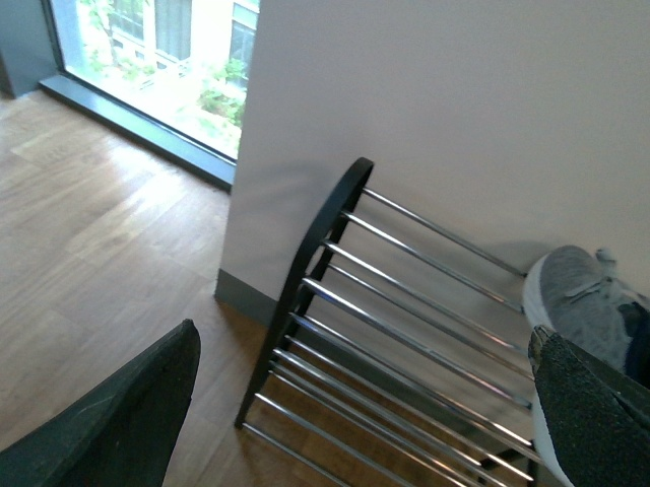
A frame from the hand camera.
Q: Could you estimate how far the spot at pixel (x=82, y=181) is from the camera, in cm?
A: 100.1 centimeters
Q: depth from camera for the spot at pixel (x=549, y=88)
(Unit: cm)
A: 37.3 centimeters
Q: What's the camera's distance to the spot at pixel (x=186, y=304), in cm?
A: 85.2 centimeters
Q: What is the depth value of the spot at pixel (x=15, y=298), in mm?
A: 768 millimeters
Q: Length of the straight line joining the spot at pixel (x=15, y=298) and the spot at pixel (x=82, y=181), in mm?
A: 353 millimeters
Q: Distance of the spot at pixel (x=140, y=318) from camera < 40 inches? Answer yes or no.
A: yes
